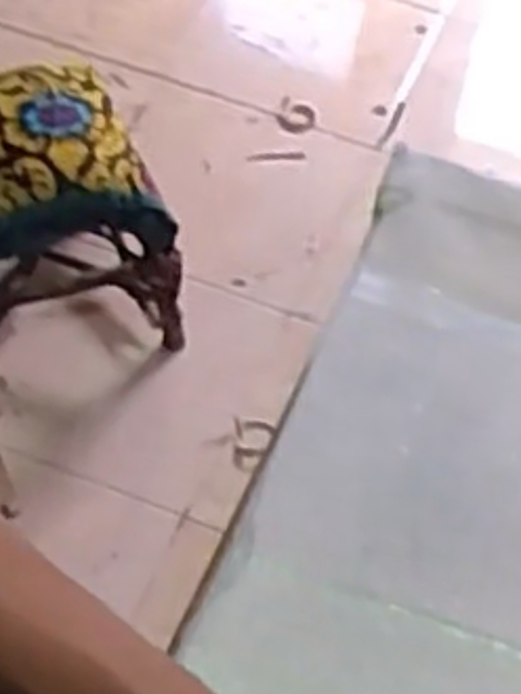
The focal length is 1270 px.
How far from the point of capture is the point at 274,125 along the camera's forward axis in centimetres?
224.5

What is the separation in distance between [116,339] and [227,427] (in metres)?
0.22

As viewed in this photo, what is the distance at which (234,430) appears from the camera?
6.086 ft

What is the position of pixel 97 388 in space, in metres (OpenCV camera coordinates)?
(-0.240, 0.061, 1.878)

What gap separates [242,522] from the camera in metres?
0.89

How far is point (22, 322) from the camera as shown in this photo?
1867 millimetres

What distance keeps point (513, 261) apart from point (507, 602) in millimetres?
317

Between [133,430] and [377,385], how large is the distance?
908mm

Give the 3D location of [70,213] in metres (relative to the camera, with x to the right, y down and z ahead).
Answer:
(-0.236, -0.164, 1.596)

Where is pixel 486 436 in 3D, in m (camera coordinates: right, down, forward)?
(0.173, 0.069, 0.977)

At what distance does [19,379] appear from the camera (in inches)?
71.44

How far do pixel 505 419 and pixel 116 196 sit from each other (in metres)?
0.77

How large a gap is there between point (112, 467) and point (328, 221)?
584 mm

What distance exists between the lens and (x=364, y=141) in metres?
2.27

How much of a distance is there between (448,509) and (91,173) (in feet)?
2.74

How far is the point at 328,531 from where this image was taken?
90.8cm

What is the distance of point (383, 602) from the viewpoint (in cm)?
87.9

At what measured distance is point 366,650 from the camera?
0.85 m
